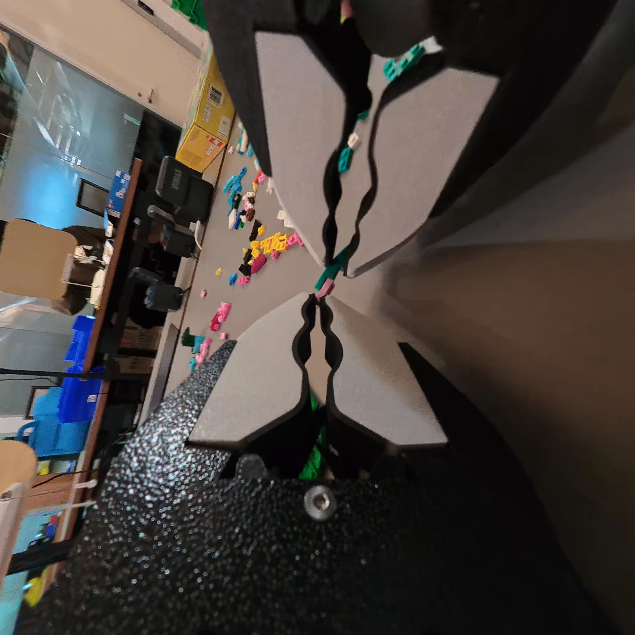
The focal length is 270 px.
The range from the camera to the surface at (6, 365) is 280.5cm.
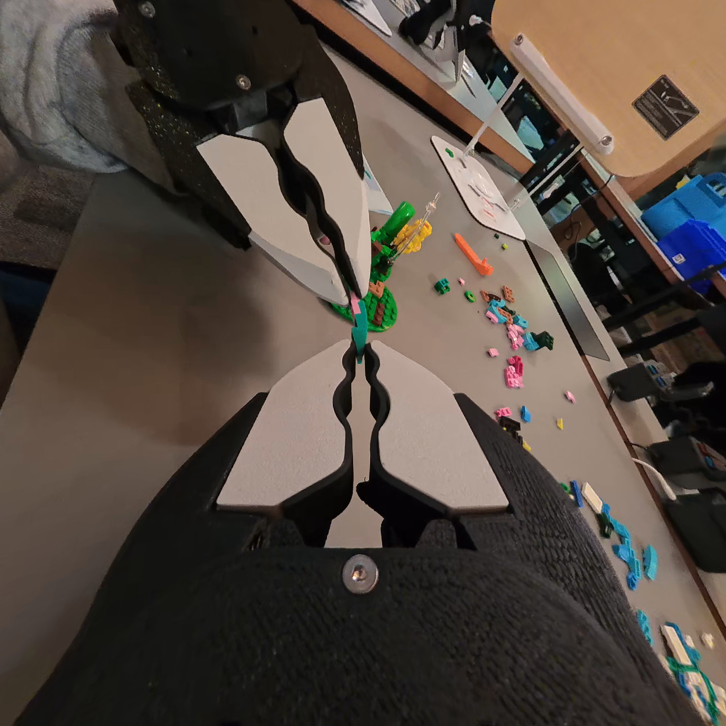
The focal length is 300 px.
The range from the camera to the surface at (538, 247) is 60.7cm.
